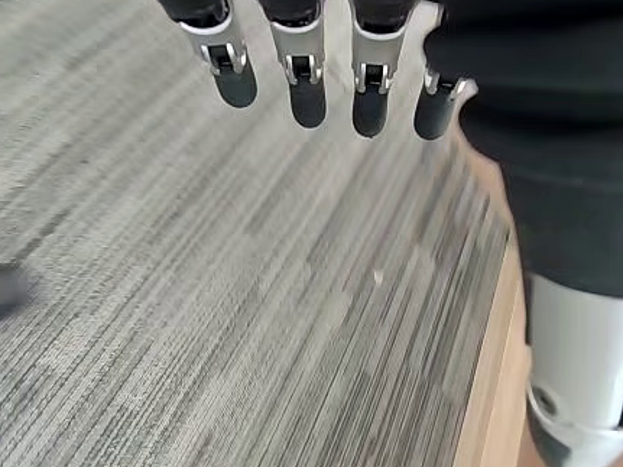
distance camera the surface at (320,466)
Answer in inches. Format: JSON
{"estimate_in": 27.7}

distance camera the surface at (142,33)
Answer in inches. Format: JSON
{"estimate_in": 28.6}

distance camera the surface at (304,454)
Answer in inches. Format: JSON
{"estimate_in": 27.3}

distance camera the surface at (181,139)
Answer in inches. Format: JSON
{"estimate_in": 28.2}

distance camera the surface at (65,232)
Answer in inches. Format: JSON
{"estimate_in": 23.7}

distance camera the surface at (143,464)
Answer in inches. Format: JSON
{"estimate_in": 23.0}

